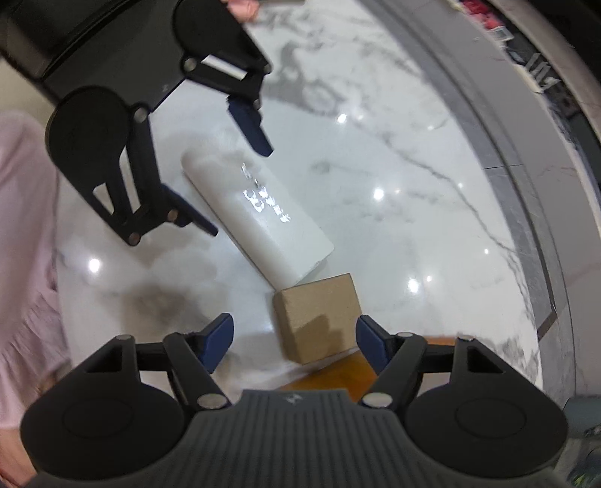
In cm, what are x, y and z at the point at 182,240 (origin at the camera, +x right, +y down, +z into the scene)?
(-10.1, -1.0, 23.0)

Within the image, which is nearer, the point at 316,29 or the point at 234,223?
the point at 234,223

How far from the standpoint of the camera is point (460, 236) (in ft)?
0.982

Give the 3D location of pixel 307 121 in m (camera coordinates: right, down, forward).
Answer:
(0.010, -0.146, 0.290)

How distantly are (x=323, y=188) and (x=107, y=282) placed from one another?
0.225m

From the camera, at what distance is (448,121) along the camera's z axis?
0.356m

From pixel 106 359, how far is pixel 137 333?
16.2 centimetres

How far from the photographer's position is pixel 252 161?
23.3 centimetres

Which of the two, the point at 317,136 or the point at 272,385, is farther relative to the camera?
the point at 317,136

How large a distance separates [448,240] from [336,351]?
0.200 m

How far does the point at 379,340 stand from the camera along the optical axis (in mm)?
97

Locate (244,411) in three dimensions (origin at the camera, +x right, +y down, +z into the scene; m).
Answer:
(-0.011, 0.033, 0.051)

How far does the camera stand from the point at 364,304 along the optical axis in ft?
0.823

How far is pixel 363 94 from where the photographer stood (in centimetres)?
32.4

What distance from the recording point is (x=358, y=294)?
0.827 ft

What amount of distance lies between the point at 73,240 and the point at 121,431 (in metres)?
0.252

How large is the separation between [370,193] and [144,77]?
24.0 cm

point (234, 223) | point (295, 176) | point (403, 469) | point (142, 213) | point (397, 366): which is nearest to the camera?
point (403, 469)

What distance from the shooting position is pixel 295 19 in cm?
35.0

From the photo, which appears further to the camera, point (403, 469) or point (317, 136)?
point (317, 136)

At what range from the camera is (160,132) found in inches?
9.81

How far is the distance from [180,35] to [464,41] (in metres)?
1.829

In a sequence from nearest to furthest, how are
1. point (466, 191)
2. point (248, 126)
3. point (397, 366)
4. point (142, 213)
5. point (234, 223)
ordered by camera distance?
point (397, 366) → point (142, 213) → point (248, 126) → point (234, 223) → point (466, 191)
